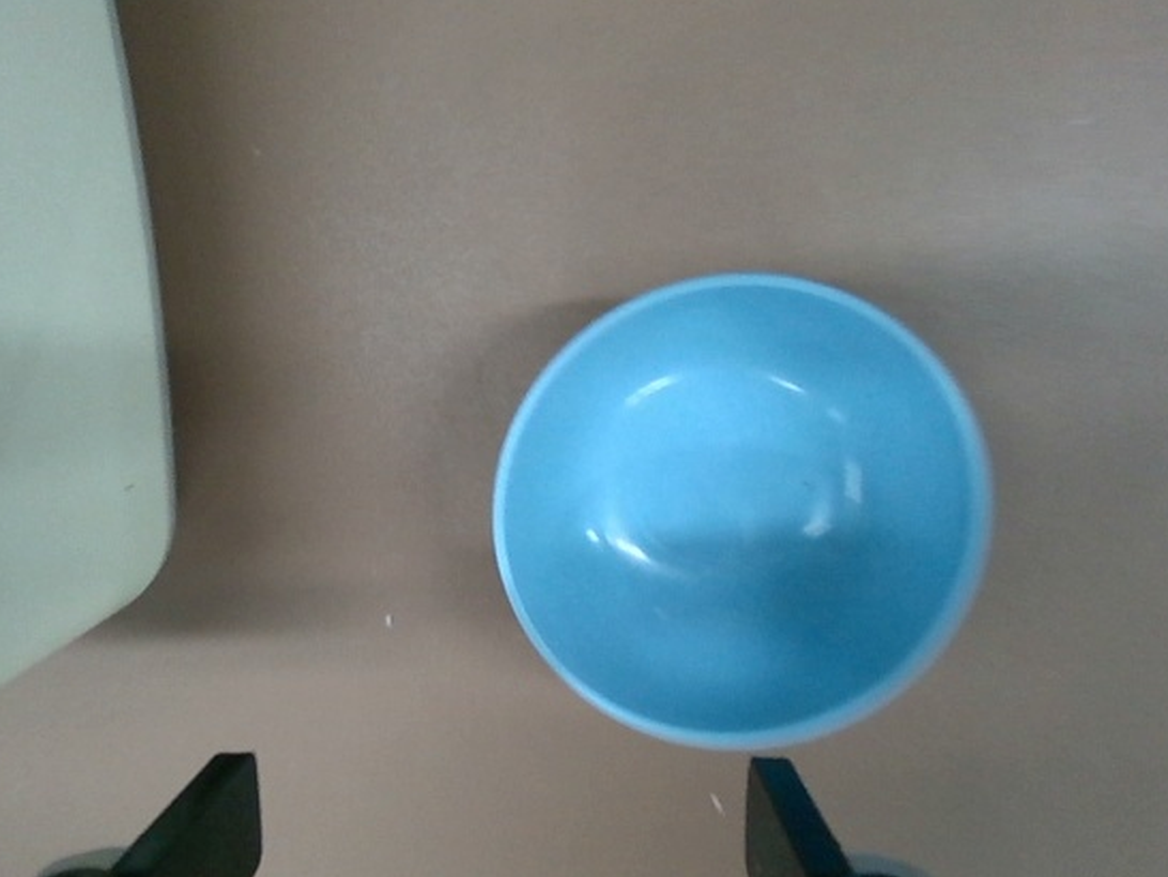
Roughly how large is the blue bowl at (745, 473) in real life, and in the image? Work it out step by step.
Physical span ≈ 13.9 cm
Edges: (495, 511), (989, 511)
Apparent span = 989 - 495 = 494 px
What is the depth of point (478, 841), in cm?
31.1
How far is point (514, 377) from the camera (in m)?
0.27
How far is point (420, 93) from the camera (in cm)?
25.5
